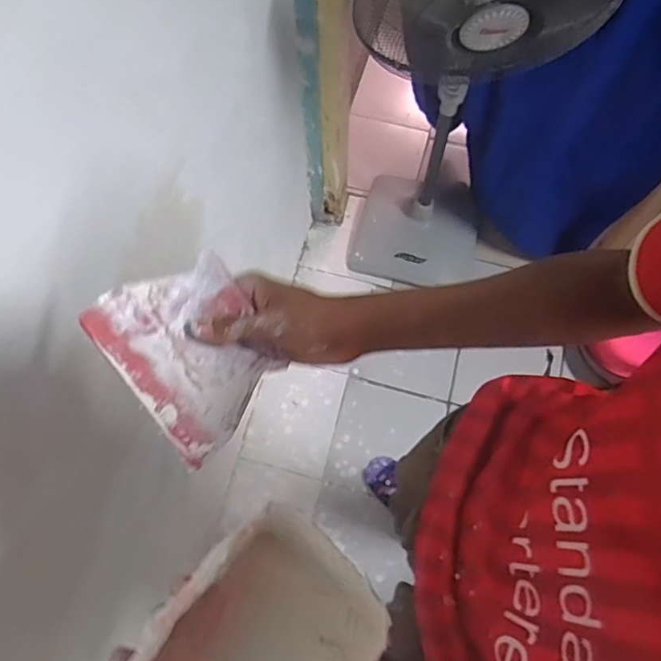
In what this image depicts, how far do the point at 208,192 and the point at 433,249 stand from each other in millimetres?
785

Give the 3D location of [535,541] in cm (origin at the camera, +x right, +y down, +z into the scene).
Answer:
(12.6, 12.9, 36.2)

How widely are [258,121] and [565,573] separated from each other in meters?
1.441

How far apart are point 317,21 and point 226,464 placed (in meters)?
1.176

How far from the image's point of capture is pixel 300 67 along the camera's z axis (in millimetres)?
1313

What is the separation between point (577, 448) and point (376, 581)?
4.395 ft

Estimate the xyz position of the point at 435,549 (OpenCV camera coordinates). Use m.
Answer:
(0.094, 0.195, 0.529)

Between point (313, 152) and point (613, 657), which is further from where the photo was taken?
point (313, 152)

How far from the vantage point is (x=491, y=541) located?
41.8 cm

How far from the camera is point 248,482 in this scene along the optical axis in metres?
1.629

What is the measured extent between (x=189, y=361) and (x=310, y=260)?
159.6 centimetres

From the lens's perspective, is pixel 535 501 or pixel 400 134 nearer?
pixel 535 501

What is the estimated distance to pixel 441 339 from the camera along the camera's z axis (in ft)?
1.541

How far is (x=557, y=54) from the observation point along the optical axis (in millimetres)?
1050

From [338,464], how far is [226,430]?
1.324 metres

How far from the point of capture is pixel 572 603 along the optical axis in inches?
13.05

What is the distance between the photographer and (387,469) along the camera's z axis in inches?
66.06

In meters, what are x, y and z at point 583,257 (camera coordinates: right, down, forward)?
(0.213, -0.062, 0.471)

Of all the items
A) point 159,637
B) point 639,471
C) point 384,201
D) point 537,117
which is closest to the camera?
point 639,471

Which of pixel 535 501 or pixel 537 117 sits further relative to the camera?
pixel 537 117

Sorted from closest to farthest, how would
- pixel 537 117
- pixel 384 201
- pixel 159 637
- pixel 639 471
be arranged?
1. pixel 639 471
2. pixel 159 637
3. pixel 537 117
4. pixel 384 201

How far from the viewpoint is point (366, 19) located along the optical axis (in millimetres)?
963

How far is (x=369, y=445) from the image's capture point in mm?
1690
